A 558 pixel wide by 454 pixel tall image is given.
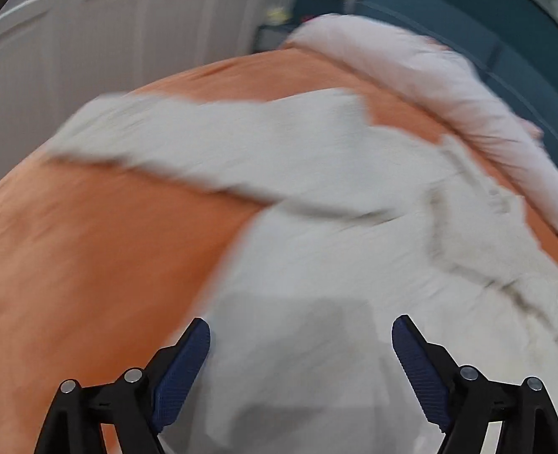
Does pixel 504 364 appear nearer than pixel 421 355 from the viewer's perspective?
No

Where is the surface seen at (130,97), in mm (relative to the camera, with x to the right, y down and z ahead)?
(-198, -173, 273)

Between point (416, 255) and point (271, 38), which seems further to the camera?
point (271, 38)

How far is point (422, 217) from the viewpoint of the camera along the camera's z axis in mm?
236

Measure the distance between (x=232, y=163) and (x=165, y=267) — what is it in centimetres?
10.6

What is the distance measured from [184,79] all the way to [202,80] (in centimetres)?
3.3

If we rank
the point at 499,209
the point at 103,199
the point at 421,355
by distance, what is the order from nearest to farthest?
the point at 421,355
the point at 103,199
the point at 499,209

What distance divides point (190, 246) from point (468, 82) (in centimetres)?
92.7

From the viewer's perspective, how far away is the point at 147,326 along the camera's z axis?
0.493 feet

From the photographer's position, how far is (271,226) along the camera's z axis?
0.195m

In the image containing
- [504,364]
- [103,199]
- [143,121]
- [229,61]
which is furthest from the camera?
[229,61]

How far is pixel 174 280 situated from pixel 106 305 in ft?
0.187

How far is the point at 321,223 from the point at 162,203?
5.50 inches

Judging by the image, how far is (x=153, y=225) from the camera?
0.201 metres

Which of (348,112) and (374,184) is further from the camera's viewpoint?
(348,112)

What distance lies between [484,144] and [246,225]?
33.00 inches

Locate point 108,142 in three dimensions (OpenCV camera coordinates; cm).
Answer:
(-17.8, -9.1, 21.9)

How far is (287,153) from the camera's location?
0.770 ft

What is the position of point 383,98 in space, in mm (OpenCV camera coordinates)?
(281, -365, 624)

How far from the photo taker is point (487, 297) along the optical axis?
18.0 centimetres

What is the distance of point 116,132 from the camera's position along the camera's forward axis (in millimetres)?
229

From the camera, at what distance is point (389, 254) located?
19.2cm

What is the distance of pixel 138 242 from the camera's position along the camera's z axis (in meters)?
0.188
